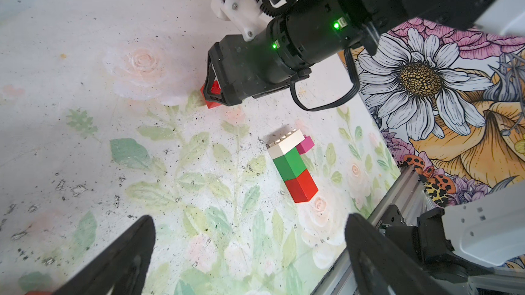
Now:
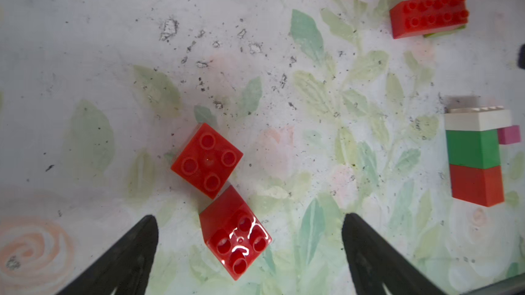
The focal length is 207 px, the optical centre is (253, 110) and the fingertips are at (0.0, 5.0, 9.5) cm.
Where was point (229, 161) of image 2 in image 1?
out of view
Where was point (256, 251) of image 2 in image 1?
out of view
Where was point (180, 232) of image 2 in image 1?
out of view
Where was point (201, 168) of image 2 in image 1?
out of view
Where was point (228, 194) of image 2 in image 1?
out of view
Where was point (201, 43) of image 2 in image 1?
[13, 216]
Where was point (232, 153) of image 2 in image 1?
out of view
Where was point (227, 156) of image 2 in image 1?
out of view
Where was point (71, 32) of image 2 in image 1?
out of view
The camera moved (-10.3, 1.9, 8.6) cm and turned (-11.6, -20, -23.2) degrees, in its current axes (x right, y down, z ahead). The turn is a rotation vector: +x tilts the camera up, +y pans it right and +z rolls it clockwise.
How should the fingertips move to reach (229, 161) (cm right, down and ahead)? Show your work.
Same point in image 1: out of view, so can't triangulate
Estimated depth ≈ 12.8 cm
Right of the camera ≈ -1.4 cm
Down from the camera ≈ 2.9 cm
Offset = (right, down, depth) - fingertips = (-1.4, 2.9, 12.8) - (0.0, 5.0, 9.5) = (-1.4, -2.1, 3.3) cm
Between the fingers? no
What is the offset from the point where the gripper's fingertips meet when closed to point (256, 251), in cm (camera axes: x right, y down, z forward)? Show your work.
Same point in image 1: out of view, so can't triangulate
Estimated depth ≈ 12.7 cm
Right of the camera ≈ 0.2 cm
Down from the camera ≈ 8.1 cm
Offset = (right, down, depth) - fingertips = (0.2, 8.1, 12.7) - (0.0, 5.0, 9.5) = (0.2, 3.1, 3.2) cm
Between the fingers? no
